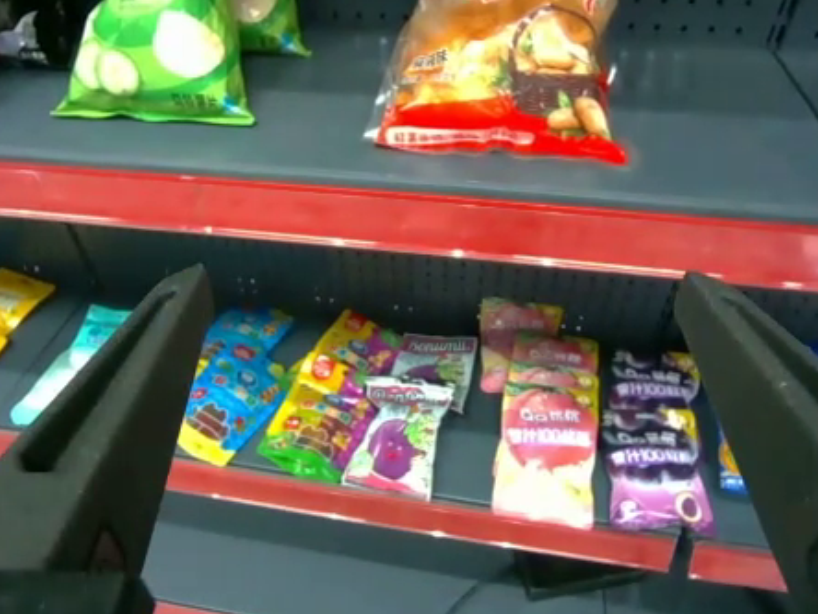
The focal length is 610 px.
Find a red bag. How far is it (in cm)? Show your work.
Pixel: (496, 85)
Edges: (389, 69), (607, 69)
Span in pixels = 607 - 389 = 218 px
Physical span ≈ 15.3 cm
Depth = focal length × physical span / span in pixels = 610 × 15.3 / 218 = 42.8 cm
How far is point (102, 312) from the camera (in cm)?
86.6
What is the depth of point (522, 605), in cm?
94.8
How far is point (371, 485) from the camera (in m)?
0.68
